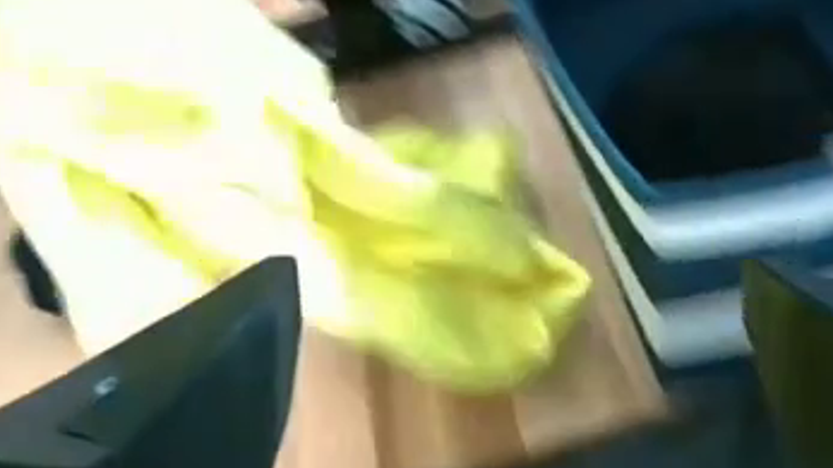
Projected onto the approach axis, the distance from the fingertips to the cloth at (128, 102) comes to 106 mm.
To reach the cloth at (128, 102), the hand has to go left.
